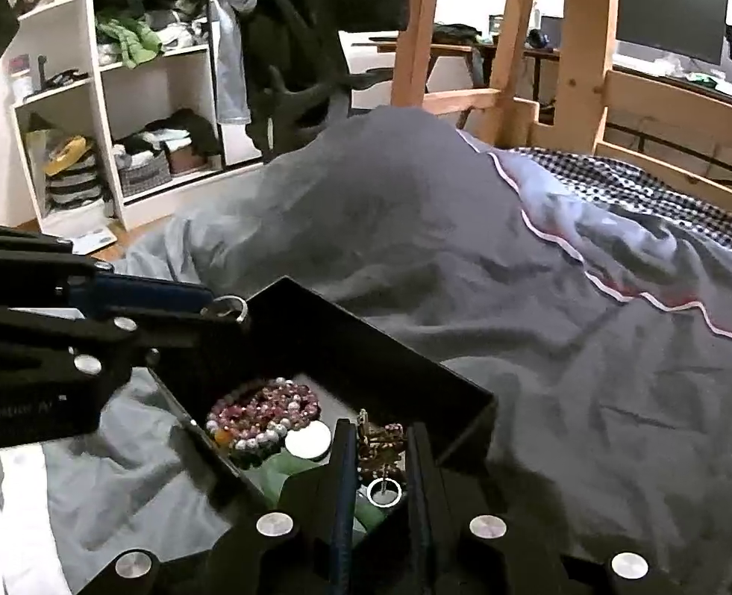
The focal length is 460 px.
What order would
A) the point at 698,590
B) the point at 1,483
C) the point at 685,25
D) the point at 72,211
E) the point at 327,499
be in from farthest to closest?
the point at 72,211 → the point at 685,25 → the point at 1,483 → the point at 698,590 → the point at 327,499

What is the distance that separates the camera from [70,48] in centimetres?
158.4

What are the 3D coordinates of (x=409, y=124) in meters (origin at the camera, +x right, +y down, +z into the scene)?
(0.036, -0.150, 0.379)

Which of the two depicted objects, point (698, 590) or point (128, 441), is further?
point (128, 441)

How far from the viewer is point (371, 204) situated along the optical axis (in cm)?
34.8

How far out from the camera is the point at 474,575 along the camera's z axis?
0.066 metres

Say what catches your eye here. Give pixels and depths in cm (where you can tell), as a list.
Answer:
- small gold-brown earring (380, 440)
- pink bead bracelet (265, 409)
- white disc (310, 440): 27.8 cm
- small ring (386, 493)
- box (384, 360): 26.9 cm

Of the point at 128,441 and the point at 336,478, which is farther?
the point at 128,441

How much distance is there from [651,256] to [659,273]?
32 millimetres

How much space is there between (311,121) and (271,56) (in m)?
0.256

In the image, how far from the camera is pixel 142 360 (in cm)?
12.3

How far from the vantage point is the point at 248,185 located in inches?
14.20

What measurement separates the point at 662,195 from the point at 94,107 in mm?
2028

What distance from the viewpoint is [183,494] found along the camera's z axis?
0.237 meters

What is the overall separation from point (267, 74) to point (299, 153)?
1.177 metres

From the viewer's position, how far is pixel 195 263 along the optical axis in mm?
358

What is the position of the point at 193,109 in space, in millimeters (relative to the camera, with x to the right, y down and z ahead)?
(-930, -1022, 2223)

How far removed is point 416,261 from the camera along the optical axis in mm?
345
